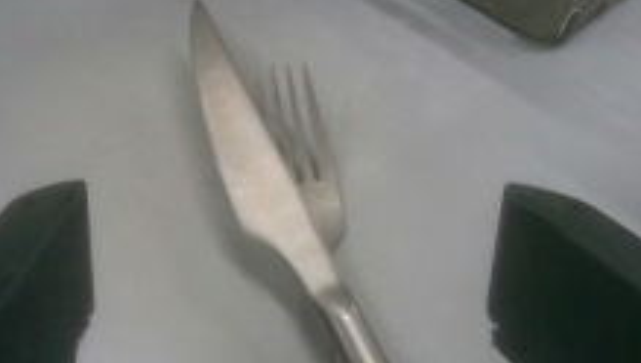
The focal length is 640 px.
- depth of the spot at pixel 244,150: 19.4 centimetres.
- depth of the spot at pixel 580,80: 24.0 centimetres.
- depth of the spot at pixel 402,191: 21.0 centimetres.
